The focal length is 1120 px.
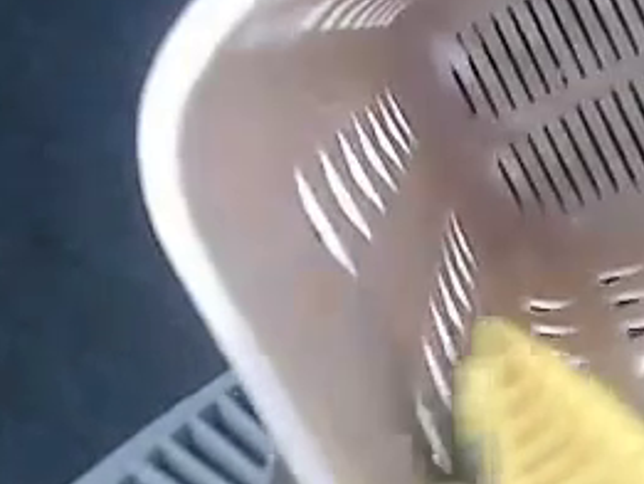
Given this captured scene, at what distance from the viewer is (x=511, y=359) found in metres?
0.13

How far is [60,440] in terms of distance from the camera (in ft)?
0.89

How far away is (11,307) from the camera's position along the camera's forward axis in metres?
0.27

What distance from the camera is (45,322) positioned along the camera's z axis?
0.877 feet

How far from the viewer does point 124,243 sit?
0.855 ft

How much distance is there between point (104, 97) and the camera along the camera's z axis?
0.835 ft

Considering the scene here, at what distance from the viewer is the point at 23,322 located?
26.8 cm

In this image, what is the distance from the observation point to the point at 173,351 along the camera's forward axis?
0.866 ft
